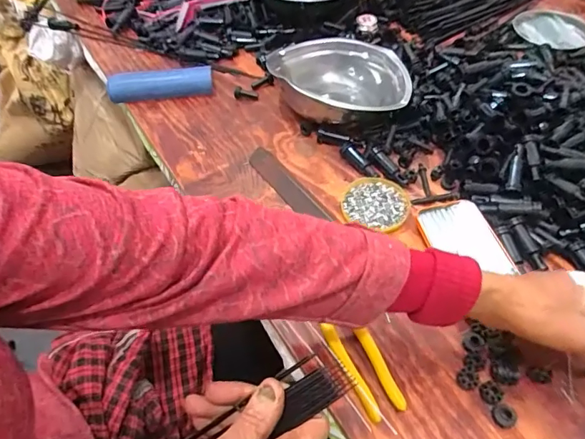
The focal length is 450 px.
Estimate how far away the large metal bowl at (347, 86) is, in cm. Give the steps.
Opposite edges: (279, 92), (409, 73)
Physical size ≈ 19.9 cm
Size in pixels = √((409 - 279)² + (92 - 73)²) = 131 px
Depth = focal length · physical size / size in pixels = 450 · 19.9 / 131 = 68.4 cm
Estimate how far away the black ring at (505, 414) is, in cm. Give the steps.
Opposite edges: (491, 415), (516, 415)
Physical size ≈ 2.3 cm
Size in pixels = 516 - 491 = 25 px
Depth = focal length · physical size / size in pixels = 450 · 2.3 / 25 = 41.4 cm
